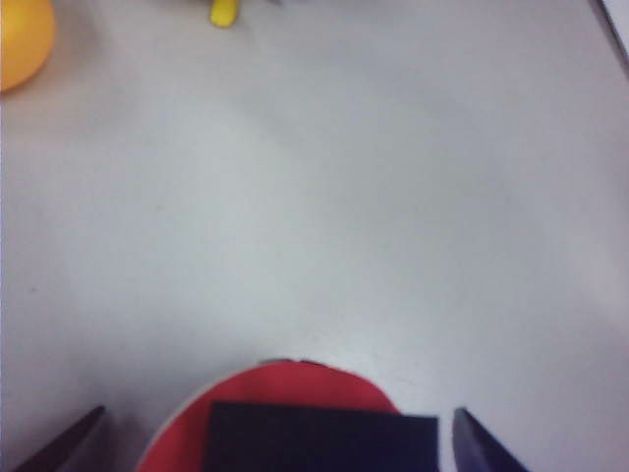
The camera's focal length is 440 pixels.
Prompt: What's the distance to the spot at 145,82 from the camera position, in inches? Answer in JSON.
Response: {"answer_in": 5}

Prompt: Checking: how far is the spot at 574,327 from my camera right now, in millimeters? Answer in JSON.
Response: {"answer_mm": 145}

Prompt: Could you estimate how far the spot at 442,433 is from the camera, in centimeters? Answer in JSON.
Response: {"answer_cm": 12}

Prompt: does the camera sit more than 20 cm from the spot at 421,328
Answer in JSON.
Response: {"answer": false}

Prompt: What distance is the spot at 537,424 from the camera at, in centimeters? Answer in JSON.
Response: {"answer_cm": 13}

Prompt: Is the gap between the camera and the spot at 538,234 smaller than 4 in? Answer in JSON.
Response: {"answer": false}

